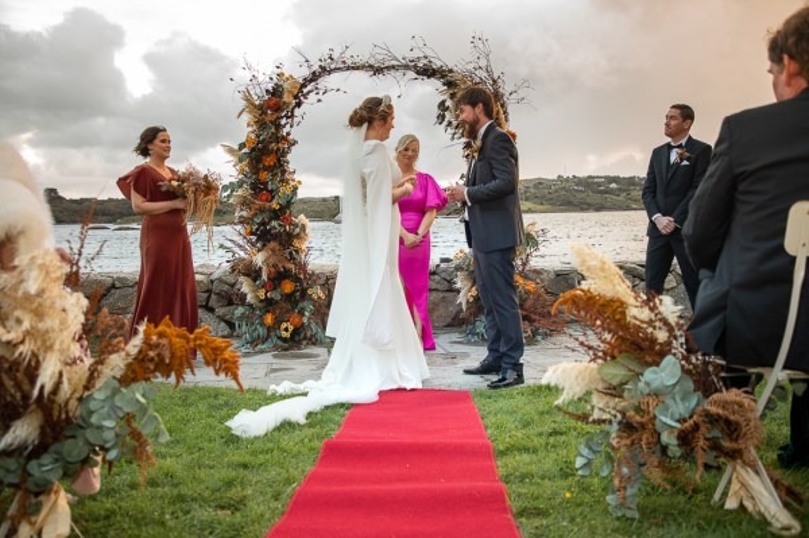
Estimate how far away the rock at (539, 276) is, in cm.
939.8
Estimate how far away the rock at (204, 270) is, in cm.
946.5
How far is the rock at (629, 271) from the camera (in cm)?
983.6
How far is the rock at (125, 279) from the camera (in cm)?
910.9
